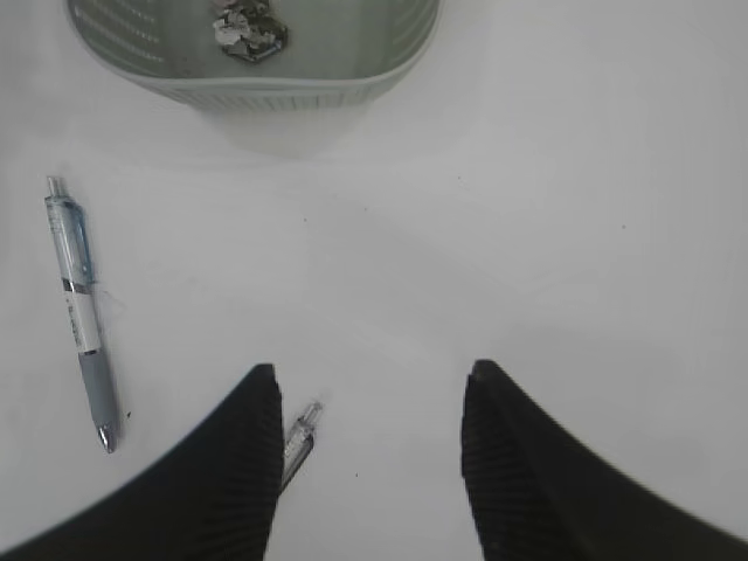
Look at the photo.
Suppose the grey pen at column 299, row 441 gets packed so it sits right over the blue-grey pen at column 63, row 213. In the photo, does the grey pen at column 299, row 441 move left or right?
left
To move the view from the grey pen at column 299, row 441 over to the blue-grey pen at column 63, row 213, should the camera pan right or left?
left
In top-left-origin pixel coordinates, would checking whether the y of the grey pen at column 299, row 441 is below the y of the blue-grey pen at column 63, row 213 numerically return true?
no
